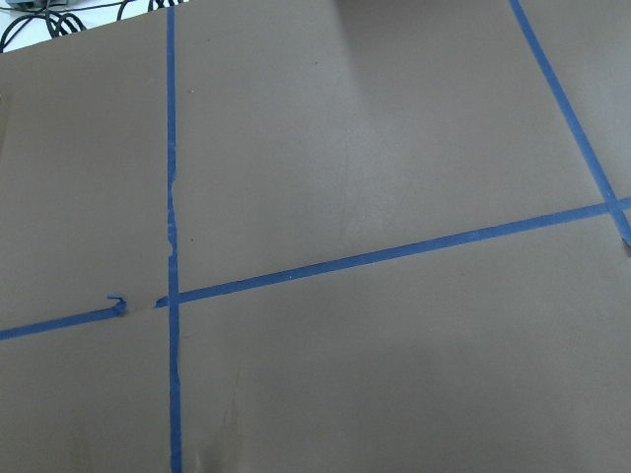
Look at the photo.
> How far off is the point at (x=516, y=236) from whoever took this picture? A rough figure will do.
about 40 centimetres
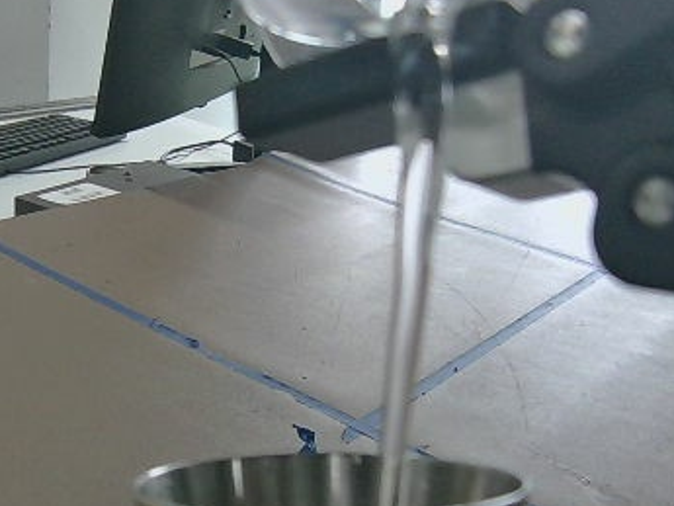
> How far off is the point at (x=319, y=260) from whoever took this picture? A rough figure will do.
about 77 centimetres
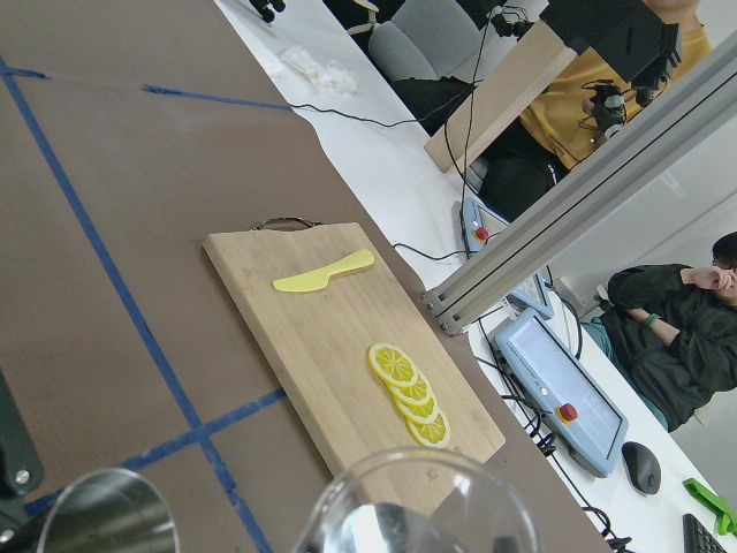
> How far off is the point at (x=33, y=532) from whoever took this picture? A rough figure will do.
about 14 centimetres
